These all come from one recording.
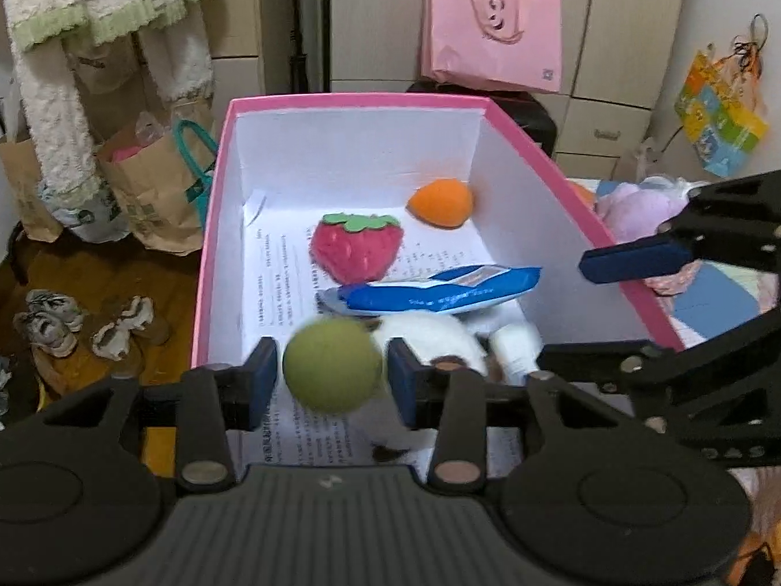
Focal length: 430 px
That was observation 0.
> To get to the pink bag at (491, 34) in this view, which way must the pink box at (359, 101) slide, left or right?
right
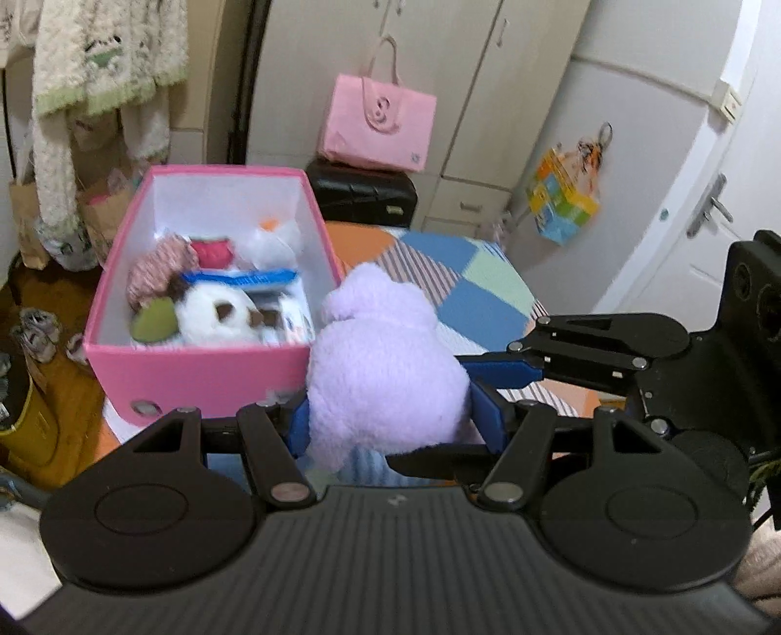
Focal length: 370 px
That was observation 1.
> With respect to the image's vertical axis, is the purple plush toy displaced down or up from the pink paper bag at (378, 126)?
down
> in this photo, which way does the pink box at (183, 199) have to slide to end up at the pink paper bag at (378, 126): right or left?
right
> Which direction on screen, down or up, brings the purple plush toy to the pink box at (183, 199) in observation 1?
up
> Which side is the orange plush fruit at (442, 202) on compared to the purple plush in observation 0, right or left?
left
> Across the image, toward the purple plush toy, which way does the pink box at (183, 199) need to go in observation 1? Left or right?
right
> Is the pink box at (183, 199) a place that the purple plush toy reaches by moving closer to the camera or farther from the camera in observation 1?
farther
